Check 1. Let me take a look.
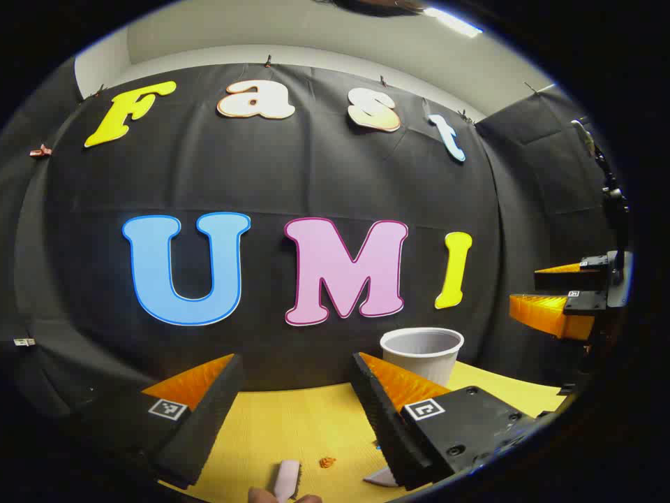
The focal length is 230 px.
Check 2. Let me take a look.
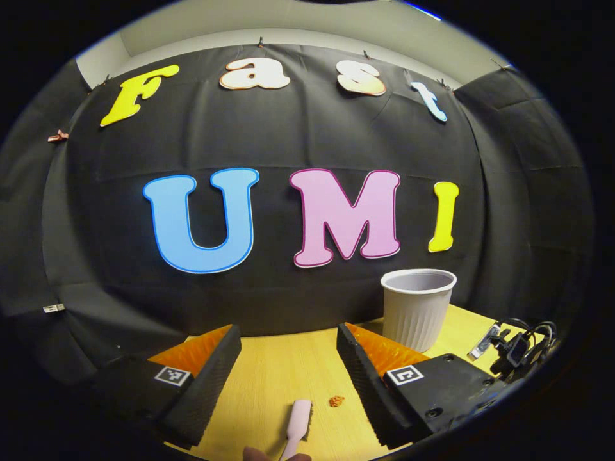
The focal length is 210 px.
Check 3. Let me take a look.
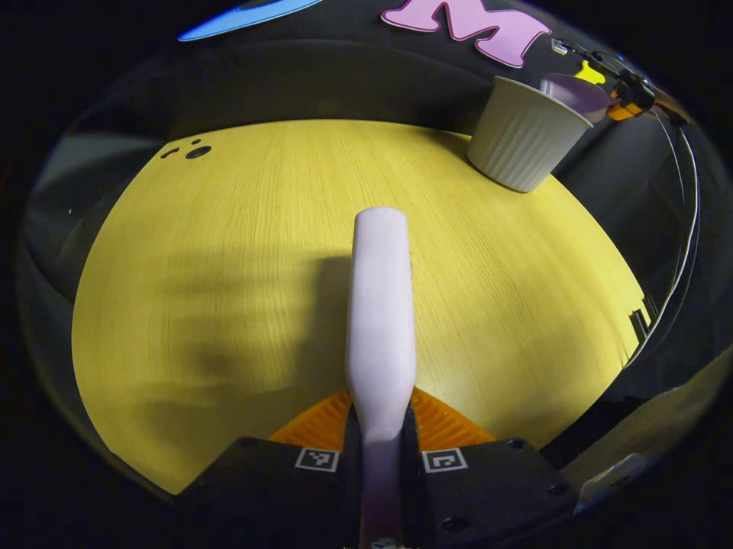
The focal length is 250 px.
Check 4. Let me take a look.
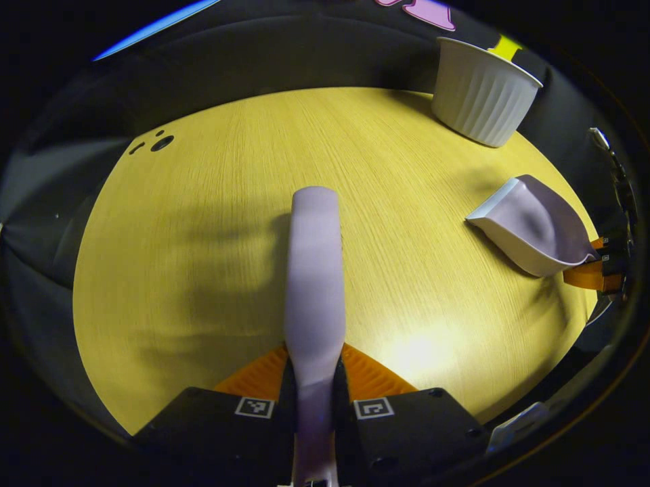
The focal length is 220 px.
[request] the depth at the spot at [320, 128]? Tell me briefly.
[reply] 285 mm.
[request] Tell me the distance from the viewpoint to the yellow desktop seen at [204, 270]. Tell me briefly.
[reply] Roughly 182 mm from the viewpoint.
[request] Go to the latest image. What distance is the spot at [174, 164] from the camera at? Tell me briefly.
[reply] Depth: 251 mm.
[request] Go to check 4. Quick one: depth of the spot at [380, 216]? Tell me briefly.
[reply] About 216 mm from the camera.
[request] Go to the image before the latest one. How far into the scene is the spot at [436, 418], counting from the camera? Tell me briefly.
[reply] 102 mm from the camera.
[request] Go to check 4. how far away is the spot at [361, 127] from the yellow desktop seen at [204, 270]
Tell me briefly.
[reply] Straight line: 311 mm.
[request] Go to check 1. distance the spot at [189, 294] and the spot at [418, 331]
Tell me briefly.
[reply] Best guess: 673 mm.
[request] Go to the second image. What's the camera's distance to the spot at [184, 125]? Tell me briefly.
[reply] That's 468 mm.
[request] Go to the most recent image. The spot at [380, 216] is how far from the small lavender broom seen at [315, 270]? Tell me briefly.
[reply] 119 mm or so.
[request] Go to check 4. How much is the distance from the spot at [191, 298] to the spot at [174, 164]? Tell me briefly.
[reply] ~238 mm
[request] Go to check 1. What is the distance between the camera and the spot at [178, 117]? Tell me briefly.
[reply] The spot at [178, 117] sits about 433 mm away.
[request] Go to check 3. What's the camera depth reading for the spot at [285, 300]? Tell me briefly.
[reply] It's roughly 206 mm from the lens.
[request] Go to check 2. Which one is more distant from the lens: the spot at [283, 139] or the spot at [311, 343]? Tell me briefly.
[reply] The spot at [311, 343].
